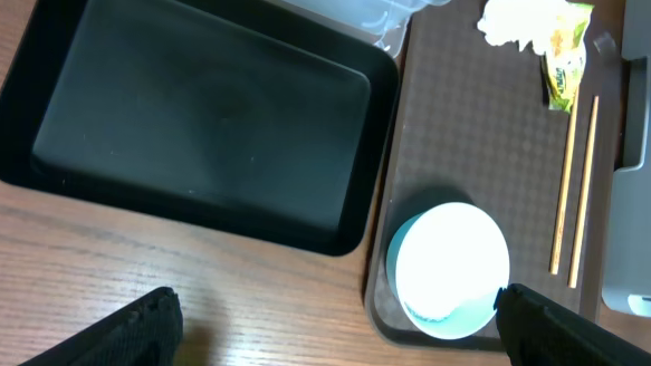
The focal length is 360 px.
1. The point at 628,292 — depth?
405 mm
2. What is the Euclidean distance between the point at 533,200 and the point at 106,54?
446 mm
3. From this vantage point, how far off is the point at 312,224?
331 mm
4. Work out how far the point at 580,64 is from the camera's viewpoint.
417 mm
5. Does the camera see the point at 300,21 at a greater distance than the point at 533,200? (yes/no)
no
